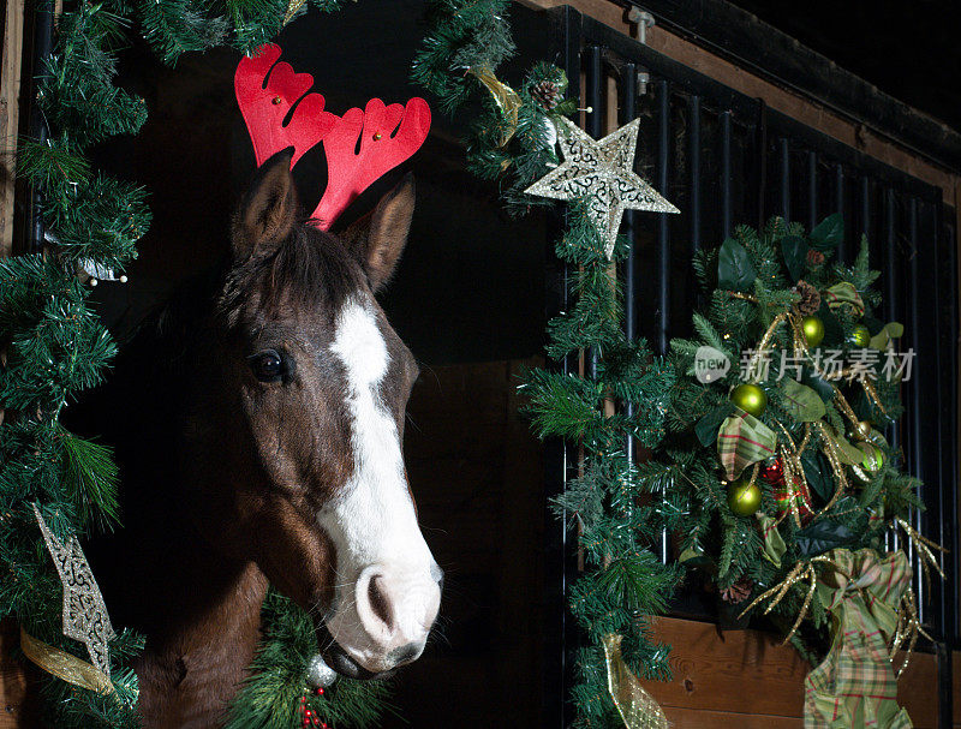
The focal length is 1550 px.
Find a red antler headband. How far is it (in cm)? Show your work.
Location: (315, 125)
Opposite edges: (233, 82), (399, 163)
Apparent size = sqrt((399 - 233)**2 + (163 - 82)**2) = 185 px
Actual size ~ 23.3 cm
Distance = focal length * actual size / apparent size = 1550 * 23.3 / 185 = 195.2 cm
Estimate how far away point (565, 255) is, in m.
2.04
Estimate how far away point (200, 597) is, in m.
1.83
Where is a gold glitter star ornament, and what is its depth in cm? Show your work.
Location: (81, 598)
Opposite edges: (35, 505), (108, 675)
Apparent size = sqrt((108 - 35)**2 + (675 - 505)**2) = 185 px
Actual size ~ 19.6 cm
Distance = focal length * actual size / apparent size = 1550 * 19.6 / 185 = 164.2 cm
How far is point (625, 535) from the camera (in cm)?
199.3
